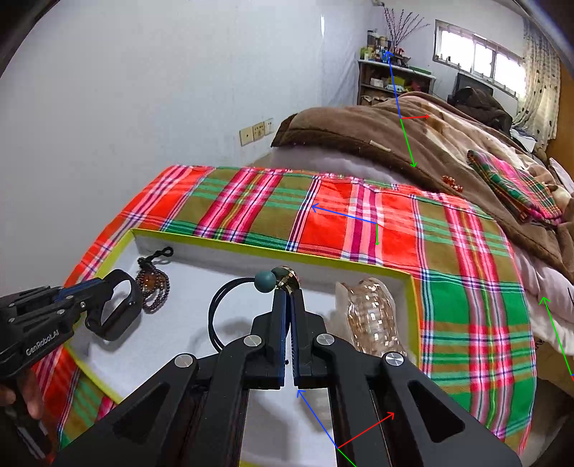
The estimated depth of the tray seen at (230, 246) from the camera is seven inches.
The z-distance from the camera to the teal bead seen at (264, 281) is five inches.
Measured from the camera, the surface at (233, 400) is two inches away.
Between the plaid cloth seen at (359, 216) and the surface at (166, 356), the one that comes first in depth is the surface at (166, 356).
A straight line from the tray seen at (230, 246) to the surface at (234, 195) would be four inches long.
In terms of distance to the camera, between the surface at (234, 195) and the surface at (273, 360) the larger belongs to the surface at (234, 195).
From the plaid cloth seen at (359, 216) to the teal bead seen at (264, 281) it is six inches.
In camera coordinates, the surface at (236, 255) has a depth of seven inches.
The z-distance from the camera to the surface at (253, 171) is twelve inches.
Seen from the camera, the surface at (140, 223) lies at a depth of ten inches.
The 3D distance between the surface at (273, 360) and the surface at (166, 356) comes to five inches.
